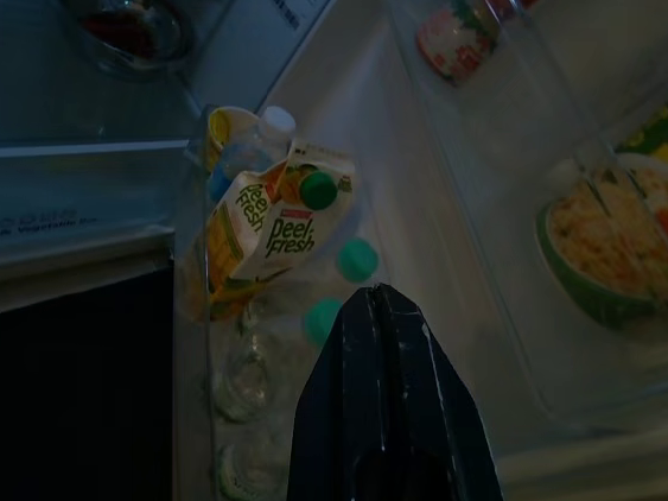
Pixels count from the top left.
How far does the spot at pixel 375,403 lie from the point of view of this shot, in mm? 73 mm
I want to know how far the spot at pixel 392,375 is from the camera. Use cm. 7.6 cm
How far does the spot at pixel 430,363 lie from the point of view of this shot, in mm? 77 mm
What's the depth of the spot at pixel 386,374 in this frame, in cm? 7.7 cm
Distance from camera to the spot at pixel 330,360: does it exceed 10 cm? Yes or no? no
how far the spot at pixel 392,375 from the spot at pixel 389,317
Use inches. 0.5 in
